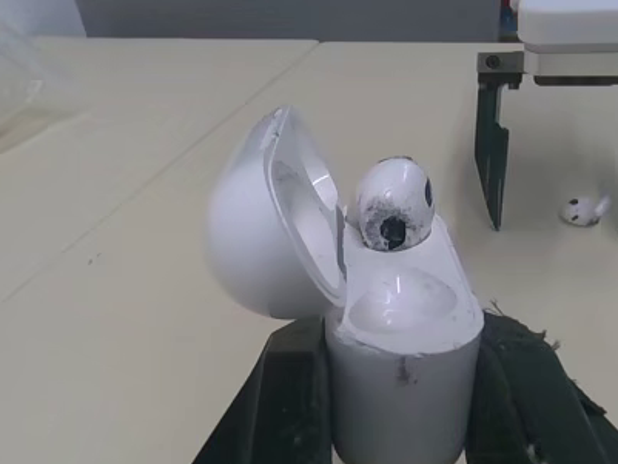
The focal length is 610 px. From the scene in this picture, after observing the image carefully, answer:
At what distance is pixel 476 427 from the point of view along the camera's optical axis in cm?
7.6

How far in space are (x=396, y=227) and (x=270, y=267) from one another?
1.9 cm

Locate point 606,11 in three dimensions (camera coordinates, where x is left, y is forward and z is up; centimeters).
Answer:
(-10.0, 20.3, 7.4)

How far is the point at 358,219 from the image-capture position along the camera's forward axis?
89 mm

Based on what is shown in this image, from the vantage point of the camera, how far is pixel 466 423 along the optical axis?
7.9 cm

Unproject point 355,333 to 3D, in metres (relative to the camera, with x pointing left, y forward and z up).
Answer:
(-0.006, 0.073, -0.012)

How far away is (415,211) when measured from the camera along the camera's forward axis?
8.4 centimetres

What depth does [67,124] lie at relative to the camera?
19.93 inches

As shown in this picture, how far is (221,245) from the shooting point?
0.079m

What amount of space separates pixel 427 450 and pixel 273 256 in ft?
0.108

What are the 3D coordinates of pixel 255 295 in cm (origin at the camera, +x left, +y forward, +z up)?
(0.7, 8.1, -0.9)

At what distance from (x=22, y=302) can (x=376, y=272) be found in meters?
0.271

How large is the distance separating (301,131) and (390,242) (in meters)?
0.024

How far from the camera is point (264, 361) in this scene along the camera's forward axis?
0.076 m

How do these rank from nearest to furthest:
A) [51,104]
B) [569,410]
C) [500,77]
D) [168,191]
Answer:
[569,410], [500,77], [168,191], [51,104]

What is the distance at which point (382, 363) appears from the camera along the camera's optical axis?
0.071 m

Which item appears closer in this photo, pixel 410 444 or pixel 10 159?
pixel 410 444

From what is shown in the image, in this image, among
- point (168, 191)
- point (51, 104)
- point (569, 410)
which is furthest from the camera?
point (51, 104)

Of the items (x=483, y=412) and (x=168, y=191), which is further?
(x=168, y=191)

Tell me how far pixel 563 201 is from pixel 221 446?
0.294 m

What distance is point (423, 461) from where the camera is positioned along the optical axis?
0.079 meters

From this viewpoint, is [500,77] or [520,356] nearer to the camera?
[520,356]
